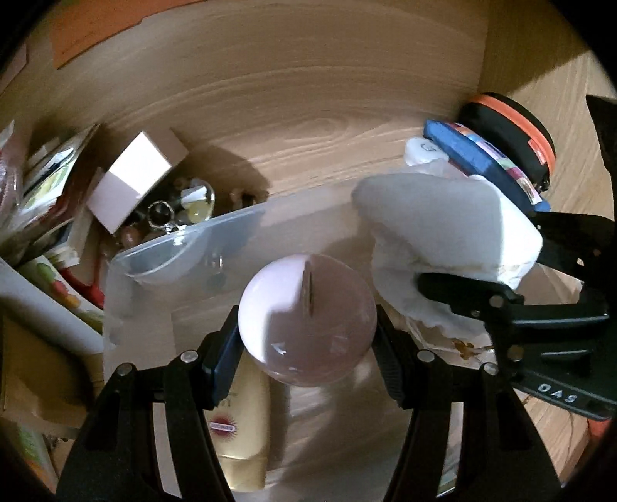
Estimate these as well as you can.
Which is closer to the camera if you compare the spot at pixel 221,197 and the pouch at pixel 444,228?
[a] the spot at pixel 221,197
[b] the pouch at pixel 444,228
b
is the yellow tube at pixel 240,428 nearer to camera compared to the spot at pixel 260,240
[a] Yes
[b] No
a
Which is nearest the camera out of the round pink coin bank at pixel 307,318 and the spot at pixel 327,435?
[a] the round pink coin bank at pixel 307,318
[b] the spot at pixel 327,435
a
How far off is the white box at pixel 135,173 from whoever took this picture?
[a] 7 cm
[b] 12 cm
b
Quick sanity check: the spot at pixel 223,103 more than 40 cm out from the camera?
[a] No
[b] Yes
a
